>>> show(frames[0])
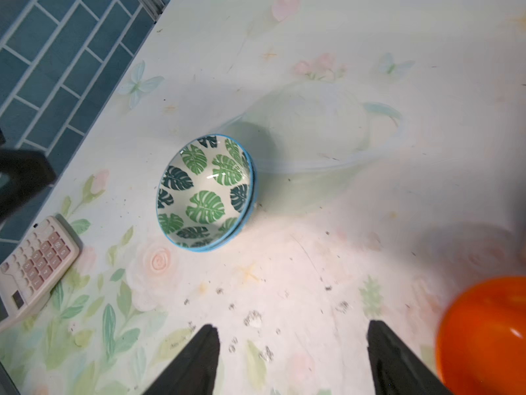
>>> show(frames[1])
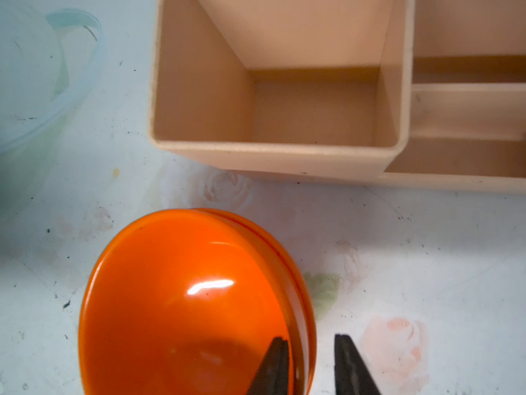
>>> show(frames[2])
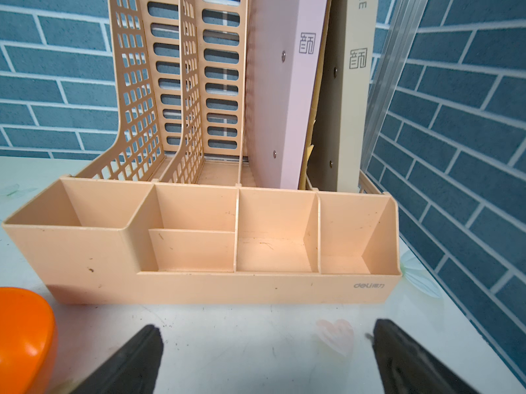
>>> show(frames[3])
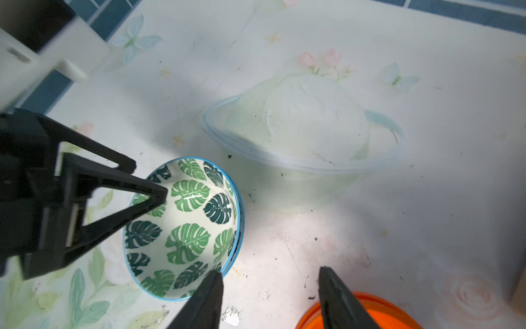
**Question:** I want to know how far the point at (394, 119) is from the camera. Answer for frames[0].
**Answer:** ~260 millimetres

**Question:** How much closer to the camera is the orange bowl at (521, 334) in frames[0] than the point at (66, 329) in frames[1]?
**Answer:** 68 millimetres

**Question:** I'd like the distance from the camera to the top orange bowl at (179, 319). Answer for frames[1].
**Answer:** ~138 millimetres

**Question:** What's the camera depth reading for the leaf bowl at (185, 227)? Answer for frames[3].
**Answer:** ~219 millimetres

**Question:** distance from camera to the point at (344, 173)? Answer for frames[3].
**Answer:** ~228 millimetres

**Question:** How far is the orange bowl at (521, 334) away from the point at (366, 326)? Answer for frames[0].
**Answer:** ~120 millimetres

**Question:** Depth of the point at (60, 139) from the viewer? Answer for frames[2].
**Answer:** ~442 millimetres

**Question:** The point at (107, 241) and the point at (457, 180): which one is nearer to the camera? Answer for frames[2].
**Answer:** the point at (107, 241)

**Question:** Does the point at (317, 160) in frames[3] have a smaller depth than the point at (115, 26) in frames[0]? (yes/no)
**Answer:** yes

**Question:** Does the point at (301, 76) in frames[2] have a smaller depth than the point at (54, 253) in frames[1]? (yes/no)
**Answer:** yes

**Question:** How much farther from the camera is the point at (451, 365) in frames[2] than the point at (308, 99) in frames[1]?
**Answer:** 38 millimetres

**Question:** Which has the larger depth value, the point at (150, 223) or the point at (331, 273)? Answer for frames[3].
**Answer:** the point at (150, 223)

